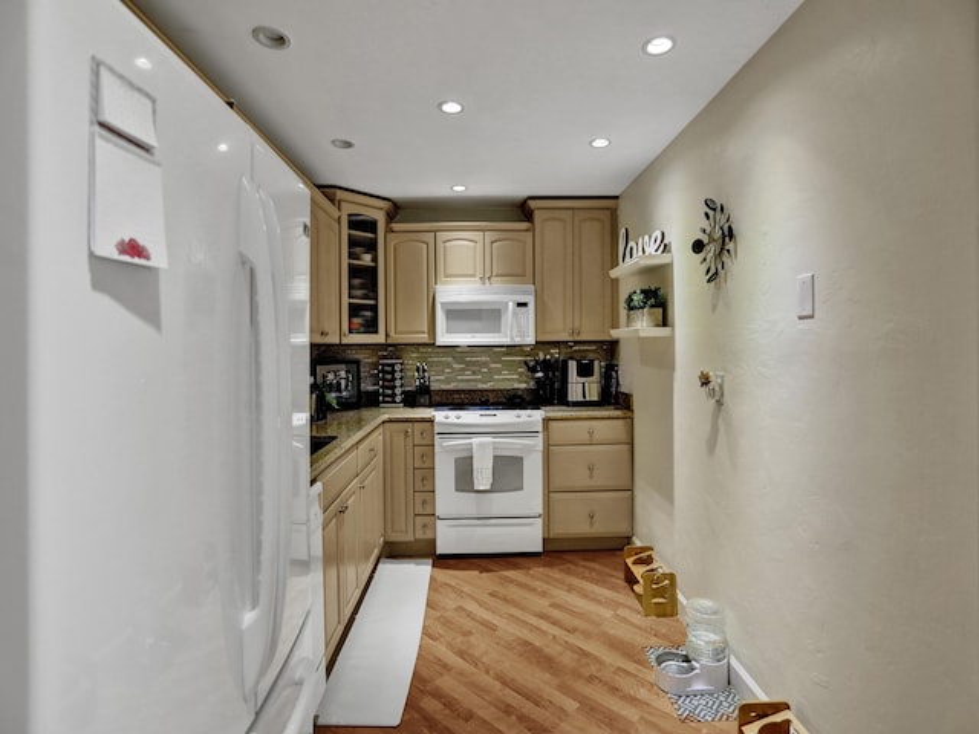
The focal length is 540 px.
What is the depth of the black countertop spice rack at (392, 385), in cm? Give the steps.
Opposite edges: (390, 358), (391, 406)
Real span: about 34.9 cm
Span in the image = sqrt((391 - 390)^2 + (406 - 358)^2) = 48 px
Distance from the camera = focal length * real span / span in the image = 540 * 34.9 / 48 = 392.6 cm
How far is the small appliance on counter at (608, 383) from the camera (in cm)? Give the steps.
Opposite edges: (610, 362), (609, 405)
Real span: about 31.6 cm
Span in the image = sqrt((610 - 609)^2 + (405 - 362)^2) = 43 px
Distance from the camera = focal length * real span / span in the image = 540 * 31.6 / 43 = 396.8 cm
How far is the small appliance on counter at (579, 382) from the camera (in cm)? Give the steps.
Opposite edges: (582, 359), (582, 404)
Real span: about 32.0 cm
Span in the image = 404 - 359 = 45 px
Distance from the camera = focal length * real span / span in the image = 540 * 32.0 / 45 = 384.0 cm
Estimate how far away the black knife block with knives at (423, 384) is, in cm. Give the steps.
Opposite edges: (421, 361), (424, 406)
Real span: about 33.4 cm
Span in the image = sqrt((424 - 421)^2 + (406 - 361)^2) = 45 px
Distance from the camera = focal length * real span / span in the image = 540 * 33.4 / 45 = 400.8 cm
